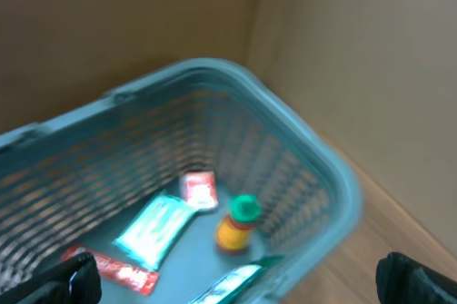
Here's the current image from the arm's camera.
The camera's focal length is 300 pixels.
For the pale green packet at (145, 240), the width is 3.2in.
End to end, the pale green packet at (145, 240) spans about 4.8in.
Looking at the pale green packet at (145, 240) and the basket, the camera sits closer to the basket.
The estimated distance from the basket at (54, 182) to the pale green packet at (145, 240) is 6.9in.
